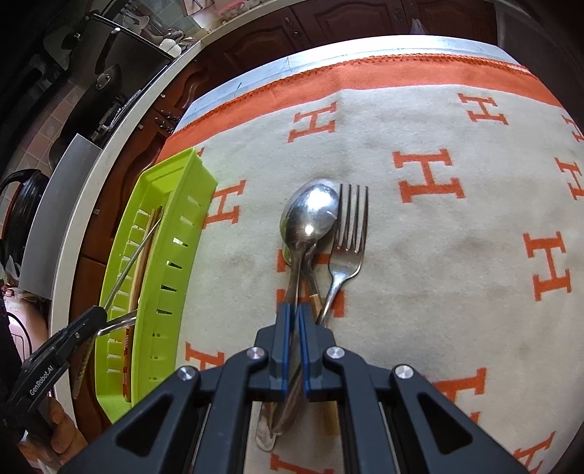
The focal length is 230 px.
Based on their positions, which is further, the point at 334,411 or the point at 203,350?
the point at 203,350

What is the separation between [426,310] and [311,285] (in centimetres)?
7.0

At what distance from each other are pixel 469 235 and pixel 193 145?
33.6 cm

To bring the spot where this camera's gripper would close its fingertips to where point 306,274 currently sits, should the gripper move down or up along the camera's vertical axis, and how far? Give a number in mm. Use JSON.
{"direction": "up", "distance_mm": 23}

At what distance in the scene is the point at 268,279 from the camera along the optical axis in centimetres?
15.2

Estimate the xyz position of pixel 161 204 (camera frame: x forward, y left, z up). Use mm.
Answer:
(252, 173, 61)

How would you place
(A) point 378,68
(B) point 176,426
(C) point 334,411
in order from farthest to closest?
(A) point 378,68
(C) point 334,411
(B) point 176,426

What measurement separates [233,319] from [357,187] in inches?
5.05

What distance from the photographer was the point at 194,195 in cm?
18.6

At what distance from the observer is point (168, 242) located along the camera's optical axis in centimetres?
16.2

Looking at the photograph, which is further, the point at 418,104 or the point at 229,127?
the point at 229,127

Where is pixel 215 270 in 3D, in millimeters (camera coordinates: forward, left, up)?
(175, 63, -16)

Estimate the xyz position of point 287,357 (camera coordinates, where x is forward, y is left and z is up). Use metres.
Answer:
(0.079, 0.002, -0.041)

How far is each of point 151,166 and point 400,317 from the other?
58.7 cm

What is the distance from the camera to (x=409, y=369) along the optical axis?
6.6cm

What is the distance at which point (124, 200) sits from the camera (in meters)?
0.383

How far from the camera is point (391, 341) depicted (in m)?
0.107

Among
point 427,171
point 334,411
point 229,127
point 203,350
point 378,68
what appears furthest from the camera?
point 229,127

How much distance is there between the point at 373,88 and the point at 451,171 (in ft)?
0.416

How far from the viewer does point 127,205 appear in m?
0.212

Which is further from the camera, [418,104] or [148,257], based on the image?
[148,257]

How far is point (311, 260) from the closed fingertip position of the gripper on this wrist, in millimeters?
33

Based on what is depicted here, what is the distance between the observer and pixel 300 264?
0.136m

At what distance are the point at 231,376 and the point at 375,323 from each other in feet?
0.273

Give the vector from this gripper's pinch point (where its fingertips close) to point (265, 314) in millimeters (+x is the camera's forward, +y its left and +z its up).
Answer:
(15, 20, -5)

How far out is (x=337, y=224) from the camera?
140 mm

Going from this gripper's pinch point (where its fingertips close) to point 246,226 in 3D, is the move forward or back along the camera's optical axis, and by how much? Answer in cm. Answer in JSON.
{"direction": "forward", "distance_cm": 4.7}
